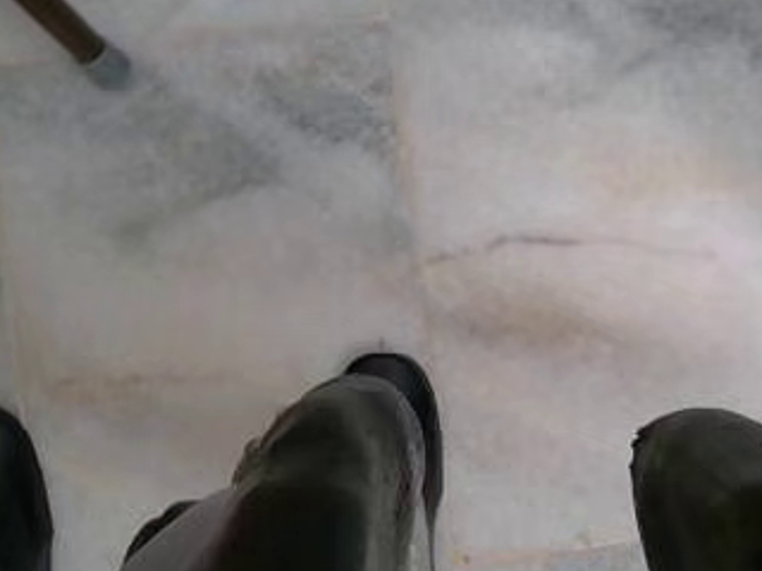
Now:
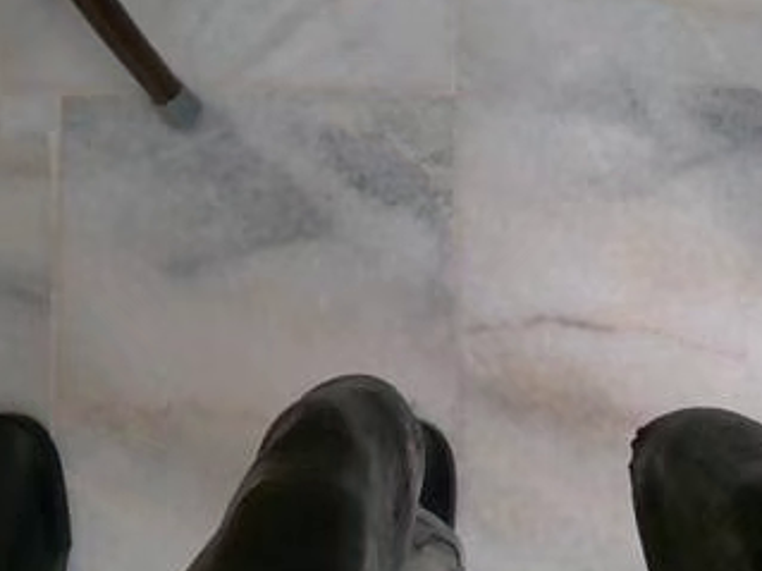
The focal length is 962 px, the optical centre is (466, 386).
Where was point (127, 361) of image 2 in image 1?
[88, 333]
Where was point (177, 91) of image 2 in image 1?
[102, 49]
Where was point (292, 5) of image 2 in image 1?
out of view
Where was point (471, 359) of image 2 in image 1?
[437, 290]
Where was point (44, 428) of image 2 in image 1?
[13, 415]
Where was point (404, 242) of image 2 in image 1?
[355, 178]
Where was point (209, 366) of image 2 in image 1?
[172, 328]
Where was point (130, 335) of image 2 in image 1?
[87, 306]
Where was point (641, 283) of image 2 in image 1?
[600, 192]
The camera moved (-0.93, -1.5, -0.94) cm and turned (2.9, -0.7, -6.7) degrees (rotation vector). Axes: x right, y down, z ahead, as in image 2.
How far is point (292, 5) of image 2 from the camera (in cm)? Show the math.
Match in image 1: out of view, so can't triangulate
Depth ≈ 64.0 cm
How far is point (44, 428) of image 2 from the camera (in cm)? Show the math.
Match in image 1: (13, 415)
Lens distortion: small
With the camera's turn undone = (13, 415) rotated by (-2.9, 0.7, 6.7) degrees = (24, 411)
Parallax in x = 24 − 44 = -20 px
Pixels from centre = 24 − 466 = -442 px
Depth = (focal length × move right − pixels from centre × move ahead) ÷ parallax = (962 × (-0.93) − (-442) × (-0.94)) ÷ (-20) = (-894.66 − 415.48) ÷ (-20) = -1310.14 ÷ (-20) = 65.5 cm
